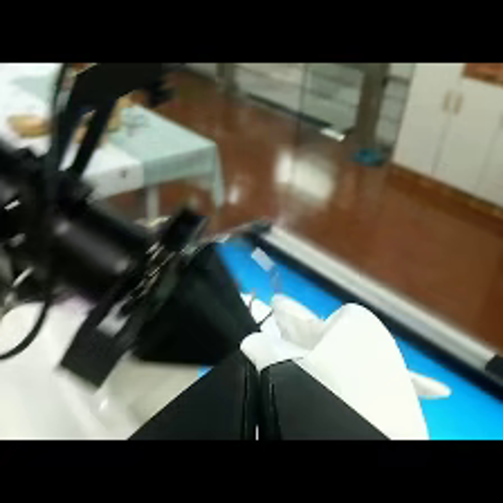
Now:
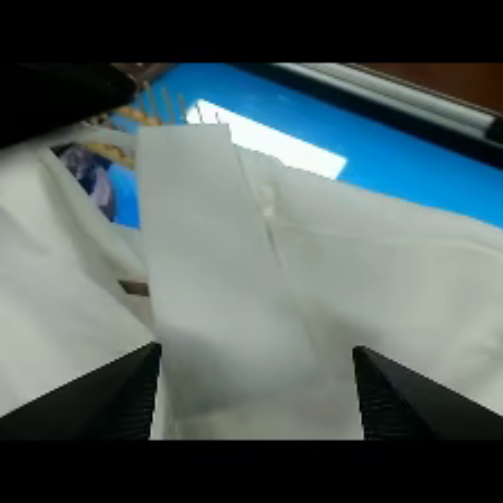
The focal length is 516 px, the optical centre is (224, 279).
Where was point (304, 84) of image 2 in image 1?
[324, 280]
